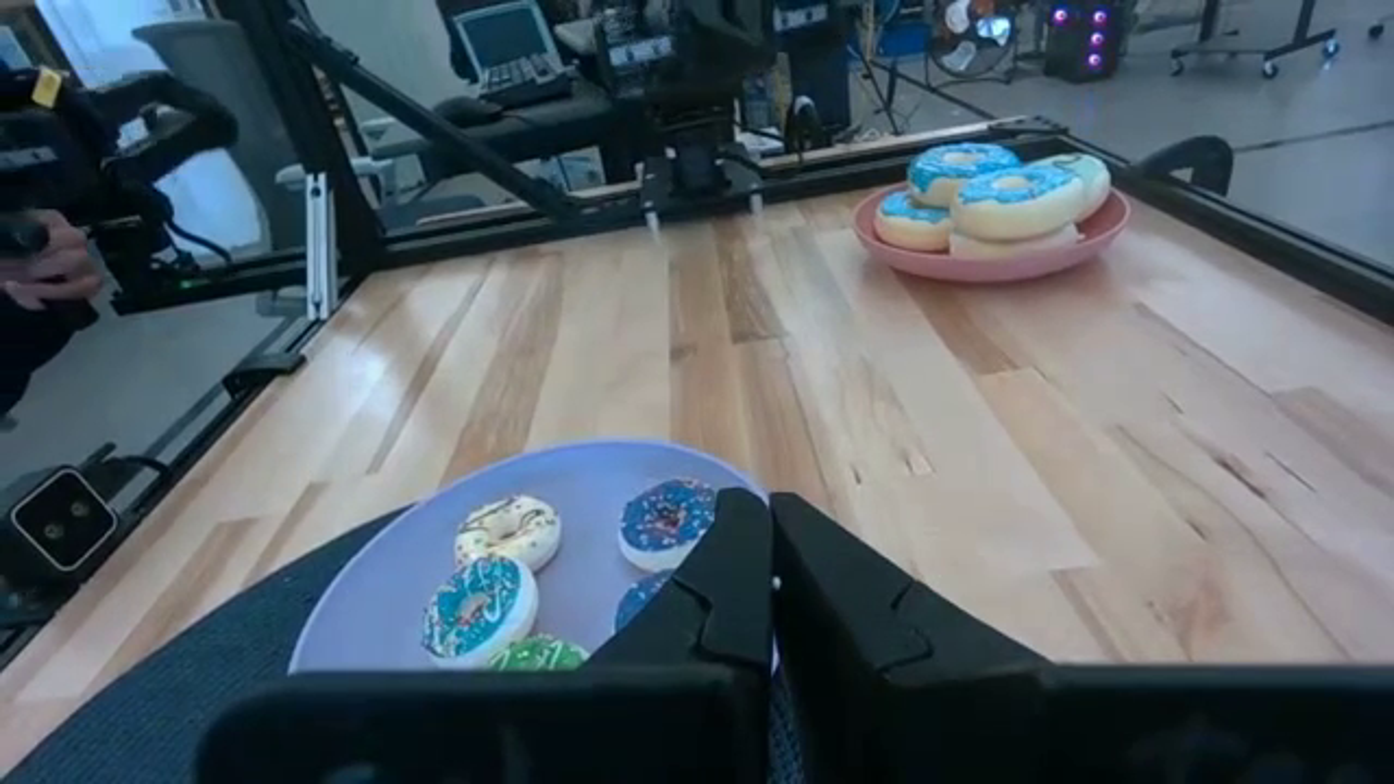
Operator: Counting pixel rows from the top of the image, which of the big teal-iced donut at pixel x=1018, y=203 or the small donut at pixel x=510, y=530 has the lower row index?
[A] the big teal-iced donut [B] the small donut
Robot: A
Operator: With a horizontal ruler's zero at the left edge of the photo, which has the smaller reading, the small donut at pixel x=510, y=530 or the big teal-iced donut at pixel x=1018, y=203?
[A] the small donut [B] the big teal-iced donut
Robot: A
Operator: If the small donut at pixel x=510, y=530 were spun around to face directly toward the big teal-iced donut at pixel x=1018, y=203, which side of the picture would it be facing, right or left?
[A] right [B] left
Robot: A
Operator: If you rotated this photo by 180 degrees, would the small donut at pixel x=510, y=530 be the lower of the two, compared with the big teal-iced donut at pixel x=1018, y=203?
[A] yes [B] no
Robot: B
